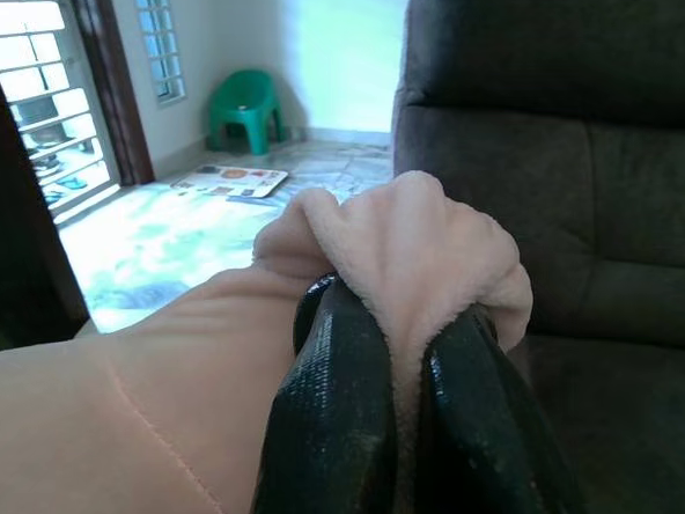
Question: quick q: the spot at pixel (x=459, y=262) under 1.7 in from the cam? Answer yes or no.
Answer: No.

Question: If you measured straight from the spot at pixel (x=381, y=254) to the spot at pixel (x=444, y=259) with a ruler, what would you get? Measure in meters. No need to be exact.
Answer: That's roughly 0.01 m.

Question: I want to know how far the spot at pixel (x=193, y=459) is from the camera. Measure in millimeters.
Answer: The spot at pixel (x=193, y=459) sits about 90 mm away.

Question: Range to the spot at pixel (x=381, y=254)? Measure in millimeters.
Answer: 81 mm, roughly.

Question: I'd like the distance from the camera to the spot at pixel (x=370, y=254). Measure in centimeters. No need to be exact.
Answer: About 8 cm.

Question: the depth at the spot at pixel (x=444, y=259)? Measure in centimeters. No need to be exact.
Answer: Roughly 8 cm from the viewpoint.

